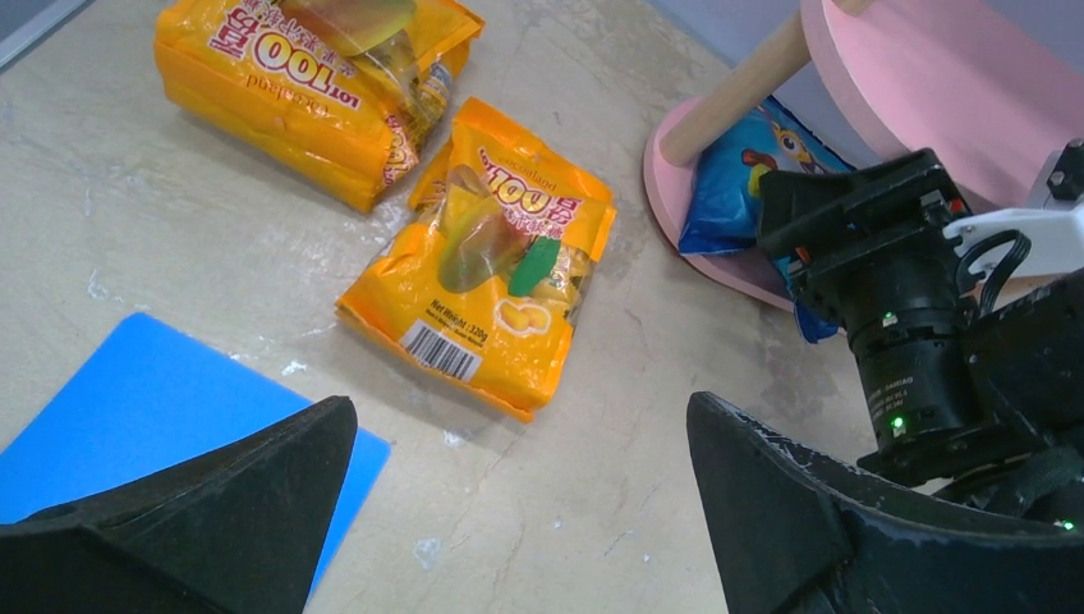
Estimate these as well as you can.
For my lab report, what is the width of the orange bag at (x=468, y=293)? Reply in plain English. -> Just about 10.8 cm.
